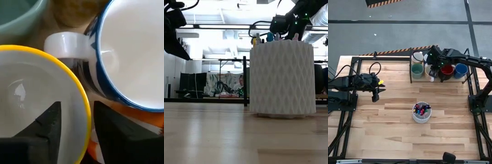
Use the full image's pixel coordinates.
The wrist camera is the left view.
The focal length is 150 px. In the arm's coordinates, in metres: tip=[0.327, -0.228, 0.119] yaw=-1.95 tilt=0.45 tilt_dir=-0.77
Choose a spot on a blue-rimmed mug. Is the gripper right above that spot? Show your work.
Blue-rimmed mug: pixel (154, 50)
Where the gripper would land: (79, 107)
Error right in the picture ≈ 0.042 m
Error up in the picture ≈ 0.038 m
Picture right, in the arm's axes = (cos(yaw), sin(yaw)) = (cos(-1.95), sin(-1.95)) = (-0.370, -0.929)
Picture up, in the arm's axes = (-sin(yaw), cos(yaw)) = (0.929, -0.370)
Move = error right × picture right + error up × picture up = 0.042 × (-0.370, -0.929) + 0.038 × (0.929, -0.370) = (0.020, -0.053) m
New position = tip + move = (0.327, -0.228) + (0.020, -0.053) = (0.347, -0.281) m
Length of the move = √(0.020² + (-0.053)²) = 0.057 m
Lined up (within 0.02 m)? 0.057 ≥ 0.02, so no
